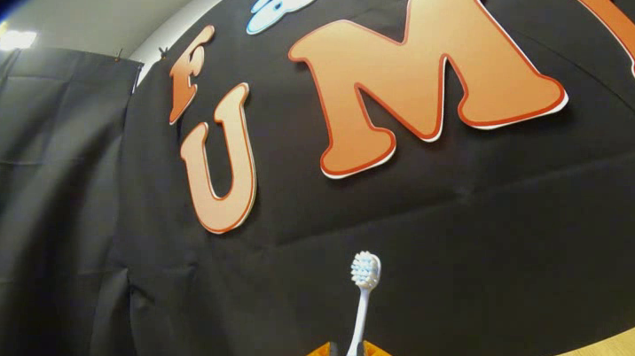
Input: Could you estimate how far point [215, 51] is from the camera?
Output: 0.675 m.
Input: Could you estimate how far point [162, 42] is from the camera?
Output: 1.002 m.
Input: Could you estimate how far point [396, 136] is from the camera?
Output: 0.370 m.
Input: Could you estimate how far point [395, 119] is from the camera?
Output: 0.372 m.
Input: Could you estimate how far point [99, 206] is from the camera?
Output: 0.692 m.
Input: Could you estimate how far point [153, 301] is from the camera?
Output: 0.621 m.
